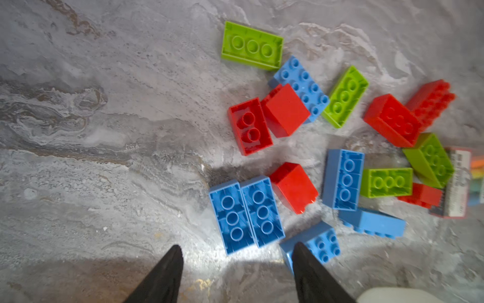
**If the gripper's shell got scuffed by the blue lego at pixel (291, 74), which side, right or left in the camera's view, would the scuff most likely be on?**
right

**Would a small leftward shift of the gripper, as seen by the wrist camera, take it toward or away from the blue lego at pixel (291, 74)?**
away from

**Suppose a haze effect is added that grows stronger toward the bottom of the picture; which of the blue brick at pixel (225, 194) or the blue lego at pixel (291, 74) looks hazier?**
the blue brick

